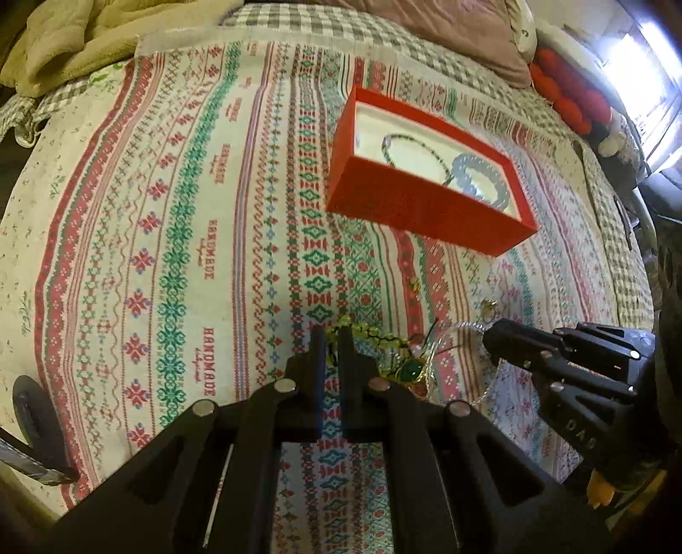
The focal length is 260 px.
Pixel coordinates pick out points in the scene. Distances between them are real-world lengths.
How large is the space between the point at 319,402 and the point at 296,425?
0.011 m

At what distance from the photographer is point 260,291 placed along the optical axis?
151 millimetres

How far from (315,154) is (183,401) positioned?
20.2cm

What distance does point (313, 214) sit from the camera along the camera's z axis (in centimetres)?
17.8

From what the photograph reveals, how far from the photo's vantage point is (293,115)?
211 mm

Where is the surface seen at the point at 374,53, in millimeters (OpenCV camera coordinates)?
(59, -284, 257)

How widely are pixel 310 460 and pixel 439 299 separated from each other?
14.1 cm

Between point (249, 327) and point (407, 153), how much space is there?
0.166 m

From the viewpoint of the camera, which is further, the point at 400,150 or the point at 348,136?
the point at 400,150

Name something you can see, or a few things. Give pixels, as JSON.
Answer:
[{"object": "checked bedcover", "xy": [298, 21]}, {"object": "yellow-green beaded bracelet", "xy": [362, 335]}]

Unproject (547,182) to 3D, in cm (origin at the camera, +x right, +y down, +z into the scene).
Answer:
(37.2, -14.8, 31.4)

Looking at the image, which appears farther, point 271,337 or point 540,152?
point 540,152

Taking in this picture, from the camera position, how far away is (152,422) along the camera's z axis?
0.351ft

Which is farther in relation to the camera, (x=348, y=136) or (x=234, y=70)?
(x=234, y=70)

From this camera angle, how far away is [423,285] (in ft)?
0.598

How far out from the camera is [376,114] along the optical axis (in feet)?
0.610

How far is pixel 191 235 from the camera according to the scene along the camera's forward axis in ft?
0.499

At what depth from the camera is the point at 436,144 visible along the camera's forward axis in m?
0.197
